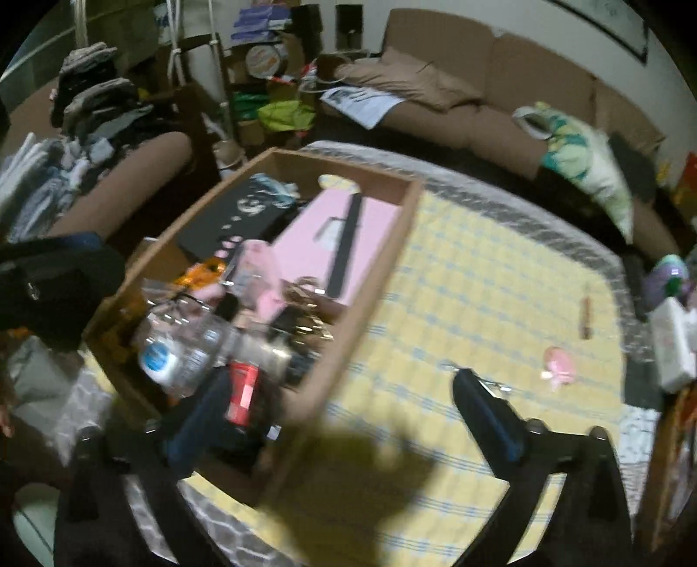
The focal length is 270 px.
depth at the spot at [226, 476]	12.4 cm
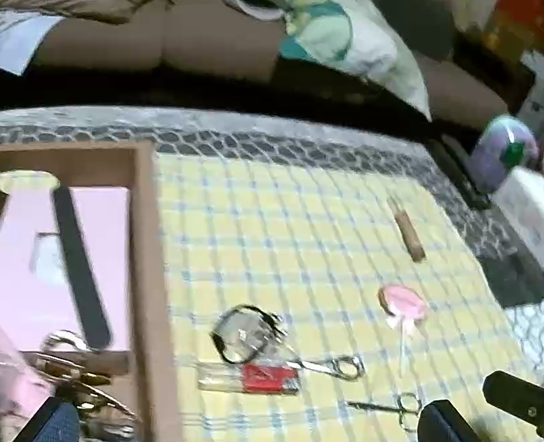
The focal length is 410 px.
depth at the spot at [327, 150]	61.3 cm
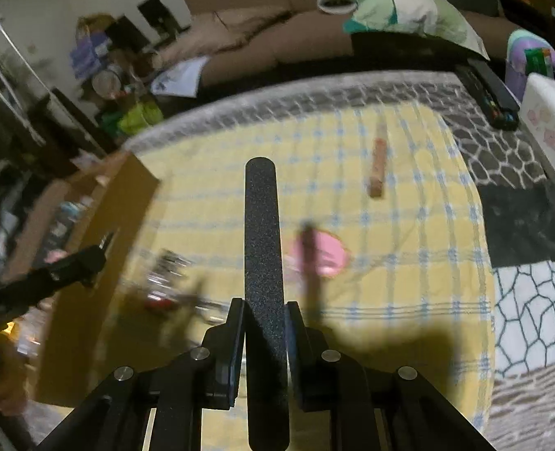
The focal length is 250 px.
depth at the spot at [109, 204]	27.7 cm
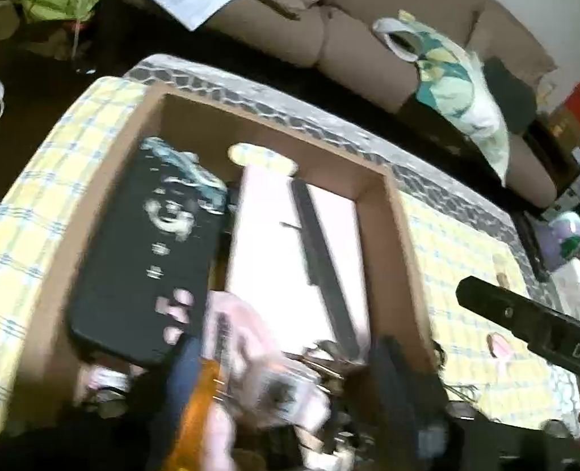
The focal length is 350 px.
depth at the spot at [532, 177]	120.6 cm
